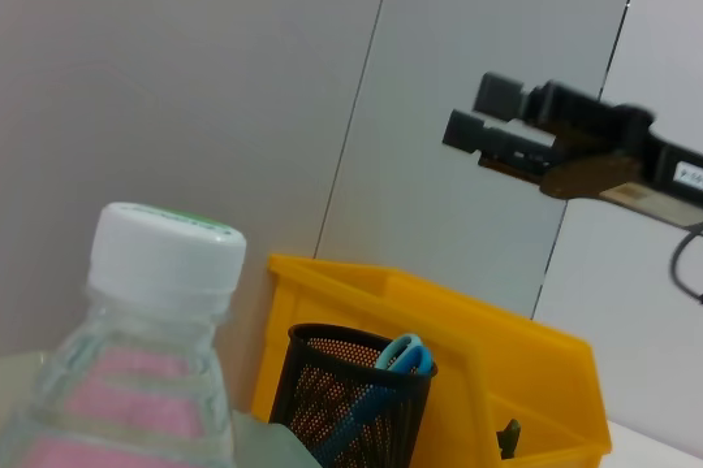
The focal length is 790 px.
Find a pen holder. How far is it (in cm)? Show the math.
Location: (349, 453)
Edges: (271, 420), (413, 451)
Apparent size = √((413 − 271)² + (451 − 420)²) = 145 px
True size ≈ 7.7 cm
Distance = focal length × true size ÷ apparent size = 790 × 7.7 ÷ 145 = 42.0 cm
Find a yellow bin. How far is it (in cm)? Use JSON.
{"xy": [460, 414], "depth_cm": 44.6}
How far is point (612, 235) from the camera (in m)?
0.87
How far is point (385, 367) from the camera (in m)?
0.45
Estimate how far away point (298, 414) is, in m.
0.41
